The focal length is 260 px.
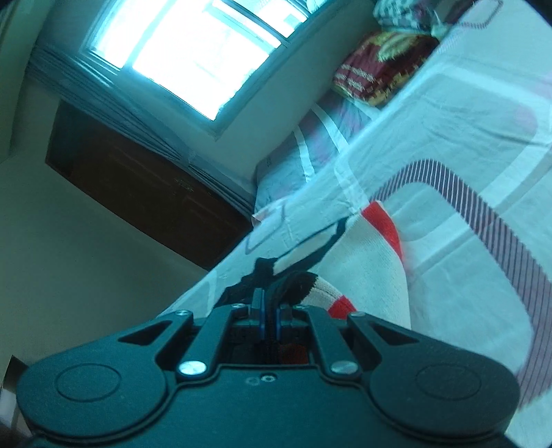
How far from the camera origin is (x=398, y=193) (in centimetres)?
24.1

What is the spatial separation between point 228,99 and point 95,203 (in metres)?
1.645

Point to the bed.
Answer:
[465,144]

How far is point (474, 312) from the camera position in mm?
125

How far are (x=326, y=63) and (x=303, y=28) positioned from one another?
305 millimetres

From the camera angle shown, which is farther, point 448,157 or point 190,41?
point 190,41

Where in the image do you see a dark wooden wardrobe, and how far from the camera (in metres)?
[137, 192], 2.012 metres

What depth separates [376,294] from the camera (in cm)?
18.7

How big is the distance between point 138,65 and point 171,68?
0.291 metres

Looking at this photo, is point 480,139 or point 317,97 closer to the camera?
point 480,139

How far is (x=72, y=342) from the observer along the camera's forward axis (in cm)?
142.2

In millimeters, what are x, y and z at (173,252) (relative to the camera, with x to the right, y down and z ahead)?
(-972, 153, 2436)

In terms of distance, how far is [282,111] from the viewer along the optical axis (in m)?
1.641

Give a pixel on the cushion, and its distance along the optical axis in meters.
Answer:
[376, 68], 0.878 meters

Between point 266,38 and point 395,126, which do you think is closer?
point 395,126

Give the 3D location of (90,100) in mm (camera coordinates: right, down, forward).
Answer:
(-1338, -1011, 1355)

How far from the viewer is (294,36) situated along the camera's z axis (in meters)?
1.331

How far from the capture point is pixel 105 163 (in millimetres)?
1827

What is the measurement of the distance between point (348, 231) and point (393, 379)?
213mm

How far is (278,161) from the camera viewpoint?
61.20 inches
